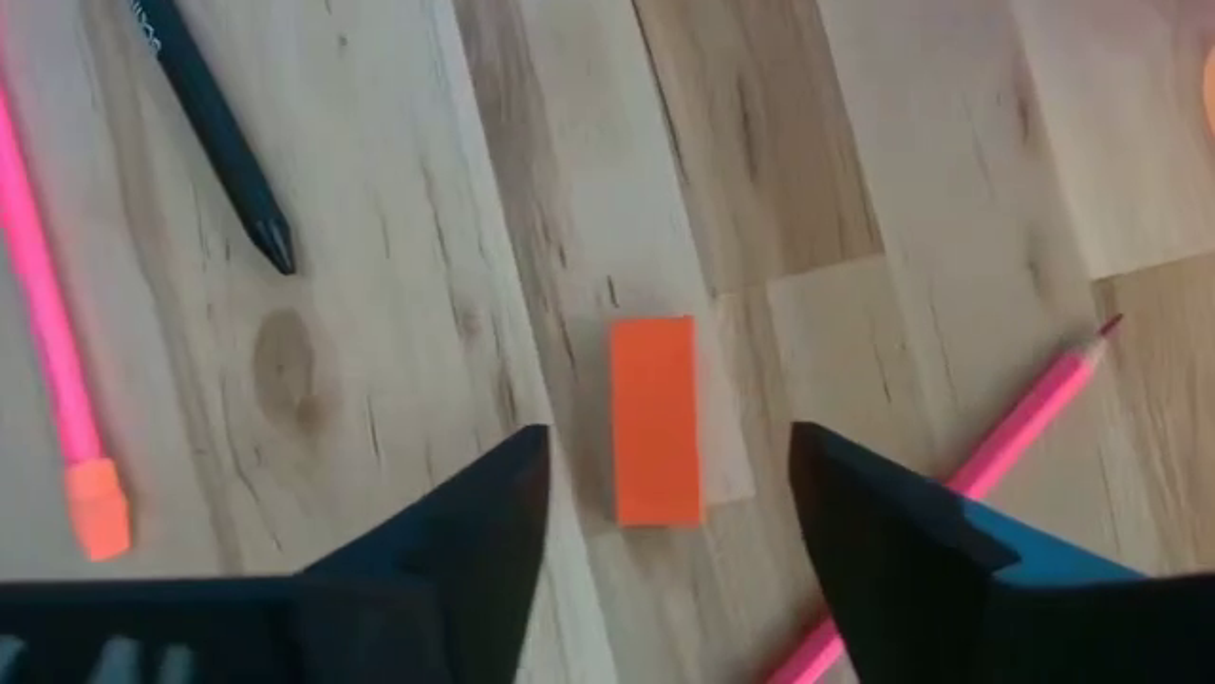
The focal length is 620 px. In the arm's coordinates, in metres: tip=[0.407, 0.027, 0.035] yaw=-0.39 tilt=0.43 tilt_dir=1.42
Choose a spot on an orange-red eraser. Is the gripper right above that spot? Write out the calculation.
Orange-red eraser: pixel (659, 447)
Spot straight below the gripper: (679, 429)
Gap right in the picture ~ -0.004 m
Gap up in the picture ~ -0.005 m
Picture right, in the arm's axes = (cos(yaw), sin(yaw)) = (cos(-0.39), sin(-0.39)) = (0.925, -0.380)
Picture up, in the arm's axes = (-sin(yaw), cos(yaw)) = (0.380, 0.925)
Move = gap right * picture right + gap up * picture up = -0.004 * (0.925, -0.380) + (-0.005) * (0.380, 0.925) = (-0.006, -0.003) m
New position = tip + move = (0.407, 0.027) + (-0.006, -0.003) = (0.401, 0.024) m
Distance to move = sqrt((-0.006)**2 + (-0.003)**2) = 0.007 m
Lined up (within 0.02 m)? 0.007 < 0.02, so yes
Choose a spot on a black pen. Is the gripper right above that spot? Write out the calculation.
Black pen: pixel (213, 130)
Spot straight below the gripper: (679, 429)
Gap right in the picture ~ -0.116 m
Gap up in the picture ~ 0.074 m
Picture right, in the arm's axes = (cos(yaw), sin(yaw)) = (cos(-0.39), sin(-0.39)) = (0.925, -0.380)
Picture up, in the arm's axes = (-sin(yaw), cos(yaw)) = (0.380, 0.925)
Move = gap right * picture right + gap up * picture up = -0.116 * (0.925, -0.380) + 0.074 * (0.380, 0.925) = (-0.079, 0.113) m
New position = tip + move = (0.407, 0.027) + (-0.079, 0.113) = (0.328, 0.140) m
Distance to move = sqrt((-0.079)**2 + 0.113**2) = 0.138 m
Lined up (within 0.02 m)? 0.138 >= 0.02, so no
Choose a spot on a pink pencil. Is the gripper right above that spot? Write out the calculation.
Pink pencil: pixel (1028, 422)
Spot straight below the gripper: (679, 429)
Gap right in the picture ~ 0.081 m
Gap up in the picture ~ 0.002 m
Picture right, in the arm's axes = (cos(yaw), sin(yaw)) = (cos(-0.39), sin(-0.39)) = (0.925, -0.380)
Picture up, in the arm's axes = (-sin(yaw), cos(yaw)) = (0.380, 0.925)
Move = gap right * picture right + gap up * picture up = 0.081 * (0.925, -0.380) + 0.002 * (0.380, 0.925) = (0.076, -0.029) m
New position = tip + move = (0.407, 0.027) + (0.076, -0.029) = (0.483, -0.002) m
Distance to move = sqrt(0.076**2 + (-0.029)**2) = 0.081 m
Lined up (within 0.02 m)? 0.081 >= 0.02, so no
